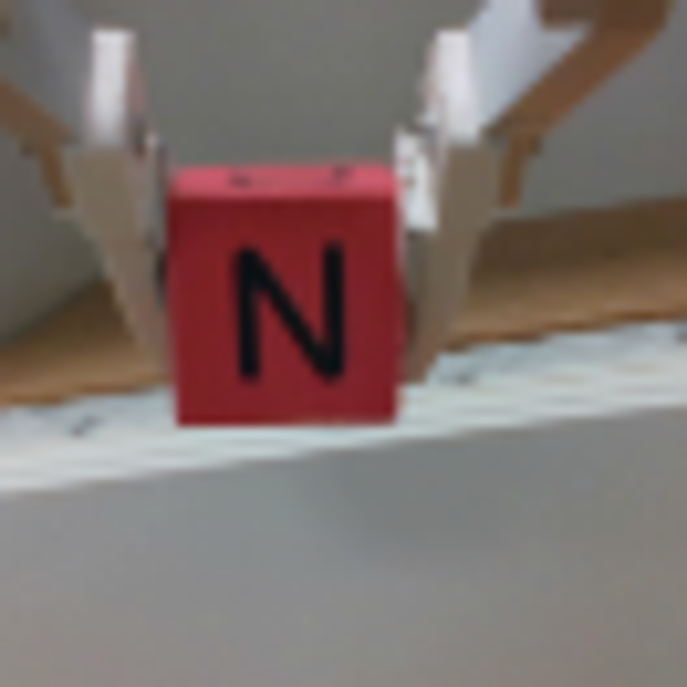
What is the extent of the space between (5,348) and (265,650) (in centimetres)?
17.8

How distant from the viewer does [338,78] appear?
0.585 metres

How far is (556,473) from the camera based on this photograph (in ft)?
0.927

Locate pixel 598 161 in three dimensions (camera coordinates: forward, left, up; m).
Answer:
(0.598, -0.138, 0.099)

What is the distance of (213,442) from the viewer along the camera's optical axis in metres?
0.289

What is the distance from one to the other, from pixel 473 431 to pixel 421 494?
21 millimetres

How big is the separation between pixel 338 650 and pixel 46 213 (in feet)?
0.889

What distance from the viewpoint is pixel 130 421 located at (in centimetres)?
30.9

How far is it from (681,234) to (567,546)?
0.698ft

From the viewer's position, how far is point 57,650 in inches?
11.63

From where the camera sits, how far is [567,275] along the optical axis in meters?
0.401

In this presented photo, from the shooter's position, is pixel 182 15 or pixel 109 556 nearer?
pixel 109 556

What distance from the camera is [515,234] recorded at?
1.772ft

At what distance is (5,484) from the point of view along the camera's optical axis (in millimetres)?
289

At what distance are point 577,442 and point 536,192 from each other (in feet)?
1.128

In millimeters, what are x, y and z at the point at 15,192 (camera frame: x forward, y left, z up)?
(453, 136, 63)

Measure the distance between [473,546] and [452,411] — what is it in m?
0.036

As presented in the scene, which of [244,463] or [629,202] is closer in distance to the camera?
[244,463]

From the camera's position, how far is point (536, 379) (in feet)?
0.996

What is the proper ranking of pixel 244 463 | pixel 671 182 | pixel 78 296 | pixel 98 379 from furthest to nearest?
pixel 671 182 > pixel 78 296 > pixel 98 379 > pixel 244 463

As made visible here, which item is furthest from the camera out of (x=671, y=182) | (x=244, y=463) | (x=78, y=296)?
(x=671, y=182)

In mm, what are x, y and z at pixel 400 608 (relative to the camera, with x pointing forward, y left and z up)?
(293, -15, -71)

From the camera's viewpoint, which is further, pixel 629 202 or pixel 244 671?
pixel 629 202
